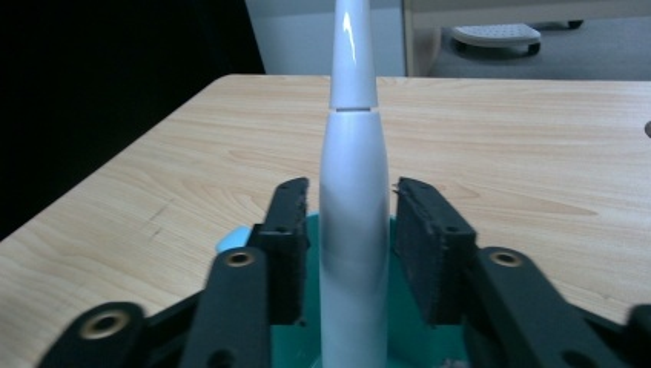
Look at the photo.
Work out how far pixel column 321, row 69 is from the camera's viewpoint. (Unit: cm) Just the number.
143.6
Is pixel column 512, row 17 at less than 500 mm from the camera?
no
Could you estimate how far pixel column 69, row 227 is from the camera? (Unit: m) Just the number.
0.327
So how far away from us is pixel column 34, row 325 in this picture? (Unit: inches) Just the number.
9.7
